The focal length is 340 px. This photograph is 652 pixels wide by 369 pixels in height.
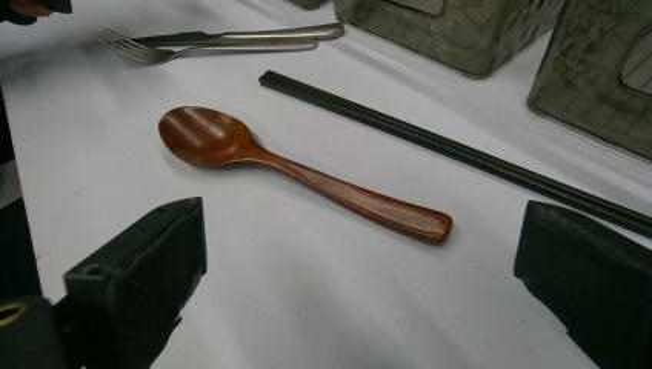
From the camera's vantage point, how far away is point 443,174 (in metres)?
0.173

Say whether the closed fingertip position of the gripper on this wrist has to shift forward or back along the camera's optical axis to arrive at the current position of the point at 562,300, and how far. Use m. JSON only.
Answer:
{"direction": "back", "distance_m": 0.038}

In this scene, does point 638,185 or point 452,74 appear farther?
point 452,74

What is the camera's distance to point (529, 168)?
167 millimetres

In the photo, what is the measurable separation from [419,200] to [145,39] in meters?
0.311

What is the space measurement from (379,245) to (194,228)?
3.76 inches

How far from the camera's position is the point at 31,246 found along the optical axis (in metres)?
0.202

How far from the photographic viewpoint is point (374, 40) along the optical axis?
263 millimetres

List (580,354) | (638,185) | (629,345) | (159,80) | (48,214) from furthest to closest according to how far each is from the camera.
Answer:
(159,80) > (48,214) > (638,185) > (580,354) > (629,345)

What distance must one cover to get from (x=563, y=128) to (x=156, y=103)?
27.2 centimetres

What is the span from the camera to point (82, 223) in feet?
0.627

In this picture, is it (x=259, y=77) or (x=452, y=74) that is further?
(x=259, y=77)

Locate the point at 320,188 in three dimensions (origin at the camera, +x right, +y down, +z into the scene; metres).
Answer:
(-0.003, 0.002, 0.171)

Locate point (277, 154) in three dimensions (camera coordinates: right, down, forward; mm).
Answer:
(-29, -18, 201)

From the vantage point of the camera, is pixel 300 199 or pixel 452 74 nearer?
pixel 300 199

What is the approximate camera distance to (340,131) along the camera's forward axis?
8.06 inches

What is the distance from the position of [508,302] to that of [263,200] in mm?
122

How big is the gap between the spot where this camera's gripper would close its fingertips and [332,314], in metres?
0.053

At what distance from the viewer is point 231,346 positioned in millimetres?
136

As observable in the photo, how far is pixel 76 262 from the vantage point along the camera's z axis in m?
0.174

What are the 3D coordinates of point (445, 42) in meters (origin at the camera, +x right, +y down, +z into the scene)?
(0.077, -0.092, 0.215)

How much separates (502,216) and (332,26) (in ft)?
0.670

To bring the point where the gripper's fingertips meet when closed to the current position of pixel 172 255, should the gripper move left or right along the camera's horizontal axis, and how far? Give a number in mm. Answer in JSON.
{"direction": "left", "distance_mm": 41}

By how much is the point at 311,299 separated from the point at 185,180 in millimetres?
109

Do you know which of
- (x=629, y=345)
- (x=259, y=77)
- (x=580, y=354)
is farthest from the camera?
(x=259, y=77)

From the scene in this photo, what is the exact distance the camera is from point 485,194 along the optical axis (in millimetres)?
161

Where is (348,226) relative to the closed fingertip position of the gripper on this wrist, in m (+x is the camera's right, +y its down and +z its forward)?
(0.002, 0.014, 0.050)
